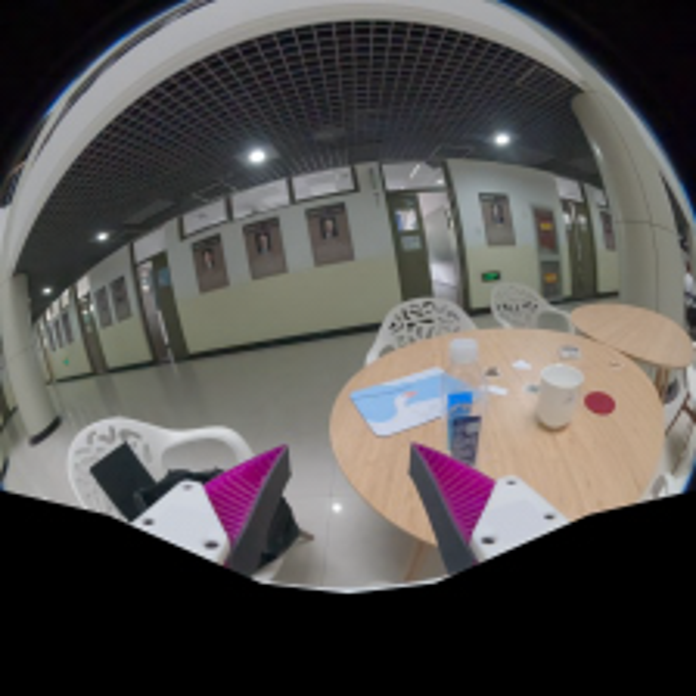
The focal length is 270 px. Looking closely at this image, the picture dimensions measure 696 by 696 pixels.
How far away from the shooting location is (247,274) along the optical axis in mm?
3928

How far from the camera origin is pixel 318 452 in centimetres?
172.5

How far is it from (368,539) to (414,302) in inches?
50.67

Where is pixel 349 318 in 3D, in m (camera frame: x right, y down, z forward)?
(0.017, -0.441, 4.189)

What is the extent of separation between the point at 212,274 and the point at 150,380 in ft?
6.838

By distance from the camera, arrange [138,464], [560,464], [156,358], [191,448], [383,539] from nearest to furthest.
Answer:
[560,464]
[138,464]
[383,539]
[191,448]
[156,358]

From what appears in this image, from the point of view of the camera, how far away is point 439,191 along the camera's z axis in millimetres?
3625

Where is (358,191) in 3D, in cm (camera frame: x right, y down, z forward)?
(15.5, -231.2, 356.4)

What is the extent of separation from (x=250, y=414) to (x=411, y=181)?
12.816 feet

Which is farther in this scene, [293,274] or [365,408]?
[293,274]

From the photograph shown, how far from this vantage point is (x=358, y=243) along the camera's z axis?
12.563ft

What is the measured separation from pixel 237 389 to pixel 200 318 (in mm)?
2027

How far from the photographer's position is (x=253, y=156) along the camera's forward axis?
2291 mm

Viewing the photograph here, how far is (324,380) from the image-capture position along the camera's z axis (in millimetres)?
2782

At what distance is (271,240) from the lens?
3781 millimetres

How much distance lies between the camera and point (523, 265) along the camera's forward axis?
3901mm

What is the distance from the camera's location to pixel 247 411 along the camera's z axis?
236.8cm

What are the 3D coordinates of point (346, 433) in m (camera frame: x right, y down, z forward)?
(-0.004, 0.172, 0.524)

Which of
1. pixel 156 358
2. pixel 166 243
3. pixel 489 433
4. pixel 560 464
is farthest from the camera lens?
pixel 156 358

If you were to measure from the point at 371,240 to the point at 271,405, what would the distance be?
274.2 centimetres

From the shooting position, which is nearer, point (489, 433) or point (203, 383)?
point (489, 433)

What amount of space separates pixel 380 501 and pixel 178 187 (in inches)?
143.82

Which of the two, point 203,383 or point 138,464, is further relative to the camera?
point 203,383
